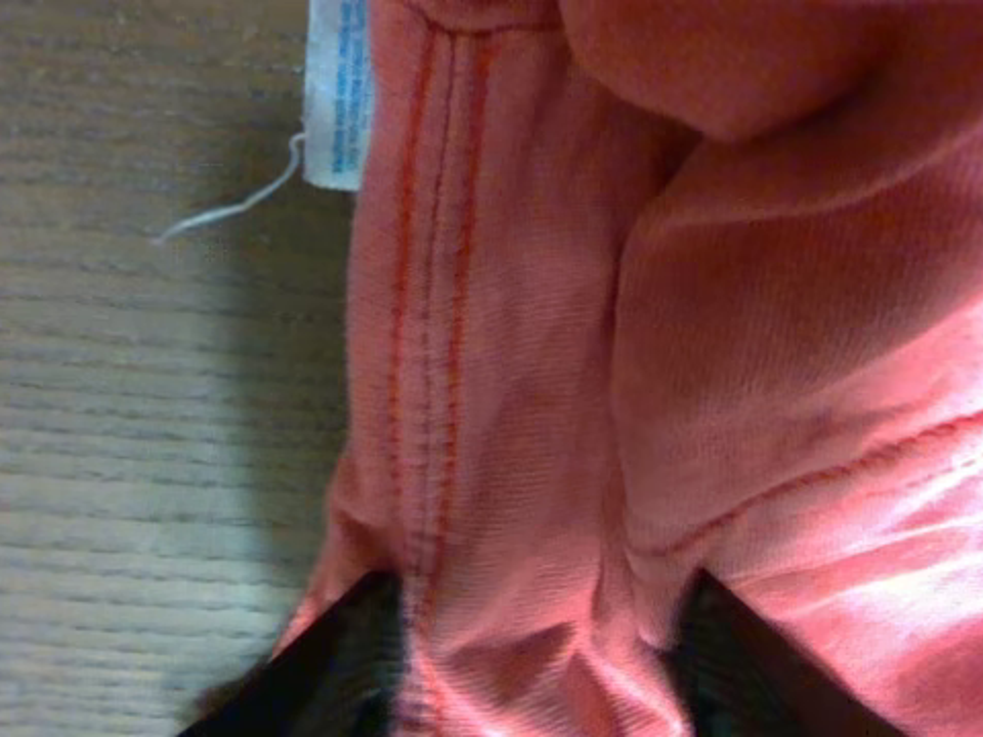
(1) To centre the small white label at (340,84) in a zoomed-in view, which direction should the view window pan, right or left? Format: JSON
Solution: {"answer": "left"}
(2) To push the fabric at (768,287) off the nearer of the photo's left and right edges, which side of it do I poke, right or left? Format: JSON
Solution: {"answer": "left"}
